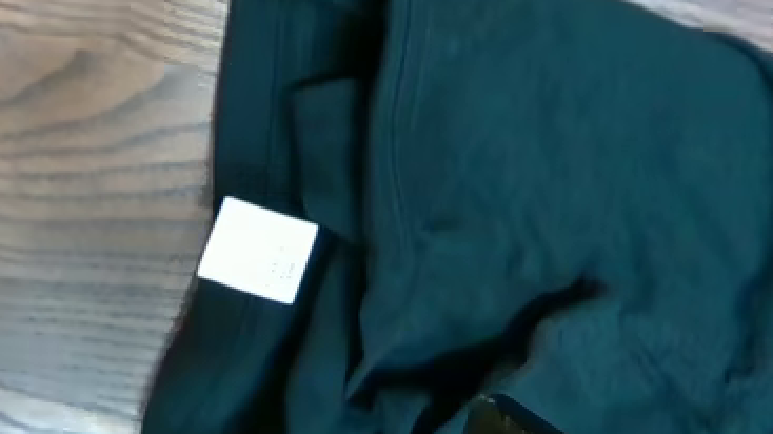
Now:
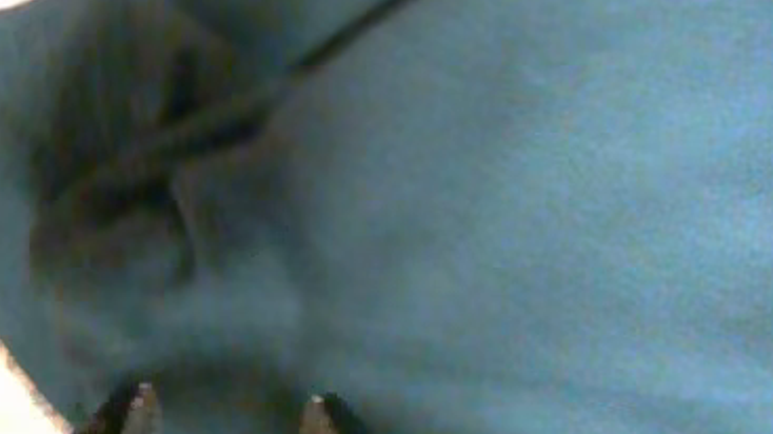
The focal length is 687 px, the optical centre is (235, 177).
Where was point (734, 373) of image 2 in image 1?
out of view
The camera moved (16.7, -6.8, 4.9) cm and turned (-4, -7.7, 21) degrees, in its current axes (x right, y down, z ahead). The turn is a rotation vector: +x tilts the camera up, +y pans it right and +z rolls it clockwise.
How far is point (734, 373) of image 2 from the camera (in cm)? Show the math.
Same point in image 1: out of view, so can't triangulate
Estimated depth ≈ 14.4 cm
